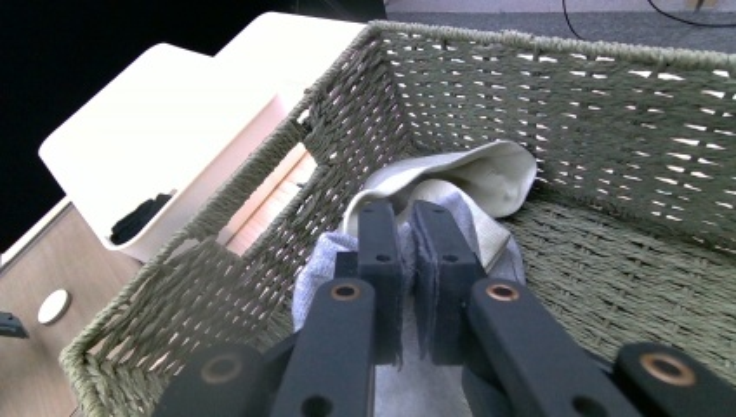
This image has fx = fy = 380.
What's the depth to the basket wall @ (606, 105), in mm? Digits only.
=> 187
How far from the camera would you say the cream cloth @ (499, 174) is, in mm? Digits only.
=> 266
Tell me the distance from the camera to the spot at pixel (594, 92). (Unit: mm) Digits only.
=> 186
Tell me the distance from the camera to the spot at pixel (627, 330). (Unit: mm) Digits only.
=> 203
